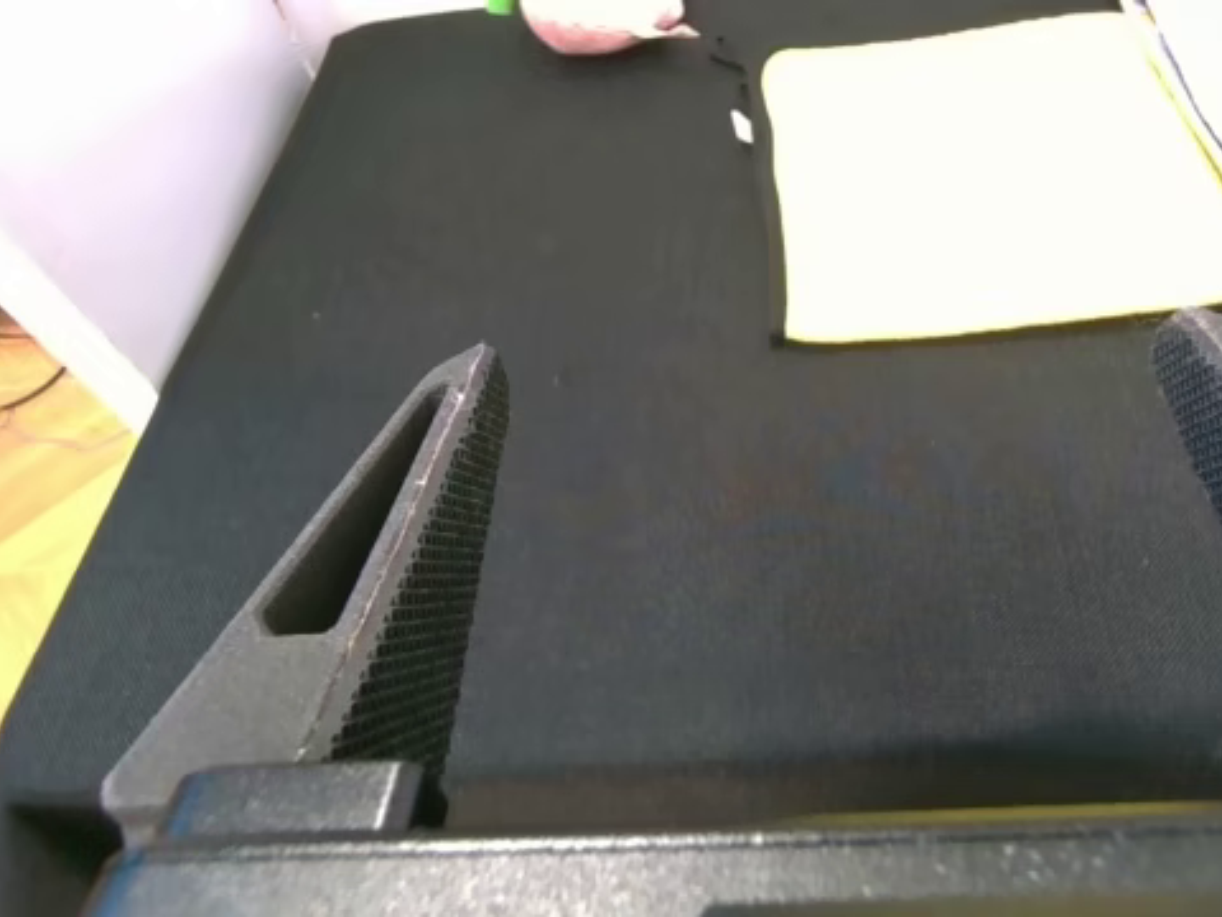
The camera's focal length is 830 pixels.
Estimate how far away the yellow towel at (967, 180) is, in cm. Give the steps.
True size ≈ 24.9 cm
Endpoints: (779, 204), (1201, 152)
Size in the image = √((1201 - 779)² + (204 - 152)²) = 425 px
Depth = focal length · true size / size in the image = 830 · 24.9 / 425 = 48.6 cm
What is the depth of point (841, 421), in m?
0.38
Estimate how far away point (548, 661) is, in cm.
31.7
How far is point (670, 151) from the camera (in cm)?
51.1
